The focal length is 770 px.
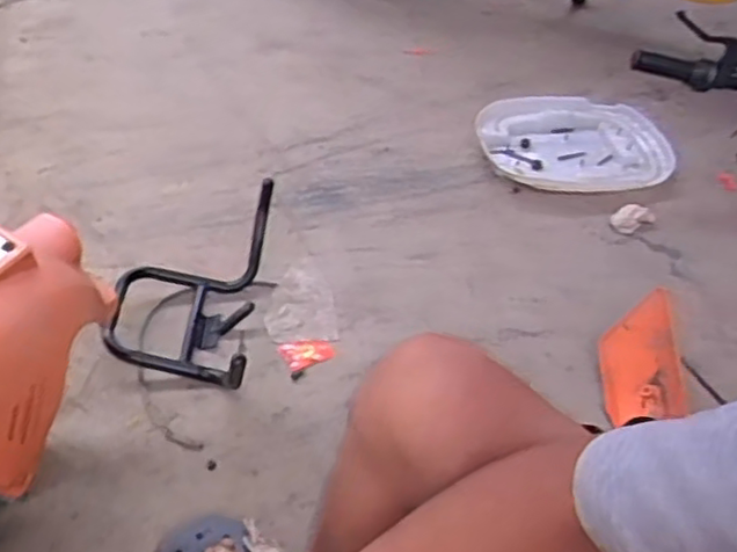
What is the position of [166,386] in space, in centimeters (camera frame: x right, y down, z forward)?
(-27.0, 14.8, 102.6)

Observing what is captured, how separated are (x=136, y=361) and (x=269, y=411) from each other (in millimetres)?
189

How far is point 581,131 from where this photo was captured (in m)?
1.527

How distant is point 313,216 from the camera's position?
4.313 feet

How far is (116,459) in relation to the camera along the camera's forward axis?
37.24 inches

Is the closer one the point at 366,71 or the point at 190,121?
the point at 190,121

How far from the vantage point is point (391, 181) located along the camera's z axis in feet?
4.526

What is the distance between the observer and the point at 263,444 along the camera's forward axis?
0.979 metres

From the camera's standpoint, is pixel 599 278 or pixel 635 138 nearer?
pixel 599 278

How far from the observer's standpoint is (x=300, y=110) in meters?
1.563

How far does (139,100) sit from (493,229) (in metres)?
0.764

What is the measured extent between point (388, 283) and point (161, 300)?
34.5 centimetres

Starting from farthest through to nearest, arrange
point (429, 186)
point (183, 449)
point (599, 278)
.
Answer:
point (429, 186) → point (599, 278) → point (183, 449)

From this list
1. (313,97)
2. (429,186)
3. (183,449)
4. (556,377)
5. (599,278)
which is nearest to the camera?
(183,449)

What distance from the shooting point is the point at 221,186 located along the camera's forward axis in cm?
135.0

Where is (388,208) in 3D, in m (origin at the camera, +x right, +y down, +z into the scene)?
(0.035, -0.118, 1.337)

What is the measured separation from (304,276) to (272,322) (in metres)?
0.108

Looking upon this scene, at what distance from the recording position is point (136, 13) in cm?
175.5

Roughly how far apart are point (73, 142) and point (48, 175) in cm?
11.3

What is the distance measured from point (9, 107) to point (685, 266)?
1273 millimetres

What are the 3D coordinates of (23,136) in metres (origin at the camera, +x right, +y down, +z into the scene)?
(-0.632, -0.256, 1.410)

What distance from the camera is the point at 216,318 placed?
1109 mm

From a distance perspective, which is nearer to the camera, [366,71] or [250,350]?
[250,350]
